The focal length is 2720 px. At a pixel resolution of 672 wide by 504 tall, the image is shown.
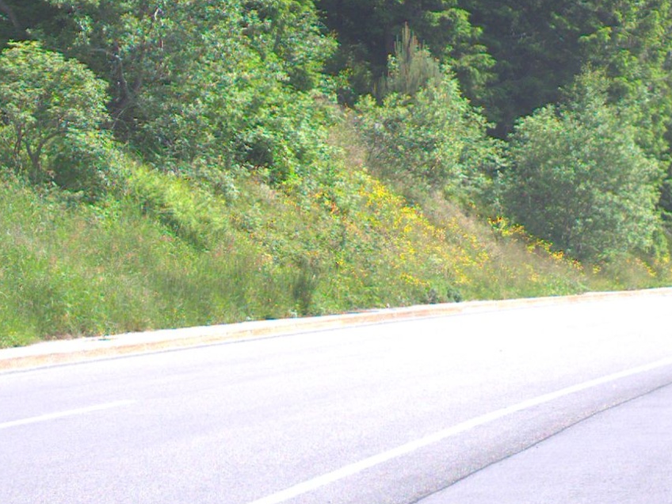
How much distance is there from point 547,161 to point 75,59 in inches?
1091

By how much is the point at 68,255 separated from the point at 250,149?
14.7 meters

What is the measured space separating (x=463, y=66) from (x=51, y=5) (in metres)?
19.2

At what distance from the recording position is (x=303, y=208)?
170ft

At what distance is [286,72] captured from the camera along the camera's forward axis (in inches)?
1970

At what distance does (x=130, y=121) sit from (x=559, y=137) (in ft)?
72.0

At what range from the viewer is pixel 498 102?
7473 centimetres

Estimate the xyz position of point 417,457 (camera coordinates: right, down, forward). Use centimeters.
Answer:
(49, 123, 1639)

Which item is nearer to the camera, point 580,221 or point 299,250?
point 299,250

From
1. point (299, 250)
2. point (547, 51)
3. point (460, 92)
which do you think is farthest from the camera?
point (547, 51)

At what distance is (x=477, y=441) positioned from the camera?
57.1 ft

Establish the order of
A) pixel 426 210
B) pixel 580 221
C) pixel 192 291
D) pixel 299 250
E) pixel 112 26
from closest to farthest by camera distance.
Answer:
1. pixel 192 291
2. pixel 112 26
3. pixel 299 250
4. pixel 426 210
5. pixel 580 221

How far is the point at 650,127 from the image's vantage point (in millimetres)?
68122

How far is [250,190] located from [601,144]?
779 inches

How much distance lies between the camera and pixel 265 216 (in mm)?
50114

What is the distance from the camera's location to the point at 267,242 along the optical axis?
47.9 meters

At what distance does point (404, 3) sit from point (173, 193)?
99.4 ft

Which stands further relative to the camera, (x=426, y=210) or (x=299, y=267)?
(x=426, y=210)

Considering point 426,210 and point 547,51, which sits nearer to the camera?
point 426,210

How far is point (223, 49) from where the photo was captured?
50400mm

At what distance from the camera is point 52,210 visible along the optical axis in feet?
135

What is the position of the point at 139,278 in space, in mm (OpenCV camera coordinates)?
(-2888, 387, 40030)

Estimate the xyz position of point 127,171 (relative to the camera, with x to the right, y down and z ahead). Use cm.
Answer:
(-333, -128, 4350)
